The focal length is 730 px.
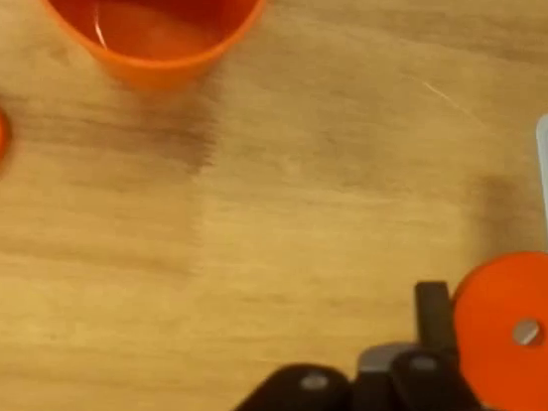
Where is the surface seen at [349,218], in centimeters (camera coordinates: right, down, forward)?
(3.6, 0.6, 34.1)

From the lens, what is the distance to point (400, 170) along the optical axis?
1.137ft

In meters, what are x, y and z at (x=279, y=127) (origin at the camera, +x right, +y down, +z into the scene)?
(0.003, -0.035, 0.339)

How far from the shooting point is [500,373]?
6.14 inches

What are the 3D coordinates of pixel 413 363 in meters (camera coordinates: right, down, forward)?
(0.024, 0.027, 0.122)

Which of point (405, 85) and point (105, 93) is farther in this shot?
point (405, 85)

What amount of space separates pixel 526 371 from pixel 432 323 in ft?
0.106

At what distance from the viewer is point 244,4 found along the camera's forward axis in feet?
0.931

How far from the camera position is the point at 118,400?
1.054 feet

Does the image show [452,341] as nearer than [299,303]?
Yes

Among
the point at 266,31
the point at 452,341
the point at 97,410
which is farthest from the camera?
the point at 266,31

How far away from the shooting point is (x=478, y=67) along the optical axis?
35.6 cm

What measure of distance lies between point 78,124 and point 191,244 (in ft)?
0.222

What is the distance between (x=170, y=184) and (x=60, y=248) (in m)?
0.052

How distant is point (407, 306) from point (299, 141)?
9.3 centimetres

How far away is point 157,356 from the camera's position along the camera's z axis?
325 millimetres

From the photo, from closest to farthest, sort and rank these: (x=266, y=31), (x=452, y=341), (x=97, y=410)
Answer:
(x=452, y=341), (x=97, y=410), (x=266, y=31)

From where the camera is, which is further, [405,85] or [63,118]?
[405,85]

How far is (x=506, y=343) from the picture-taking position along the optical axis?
15.6 centimetres

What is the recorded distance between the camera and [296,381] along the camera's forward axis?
0.117 m

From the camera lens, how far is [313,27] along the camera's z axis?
344 millimetres

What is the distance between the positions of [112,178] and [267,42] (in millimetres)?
91

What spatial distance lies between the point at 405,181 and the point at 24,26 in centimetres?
17.5
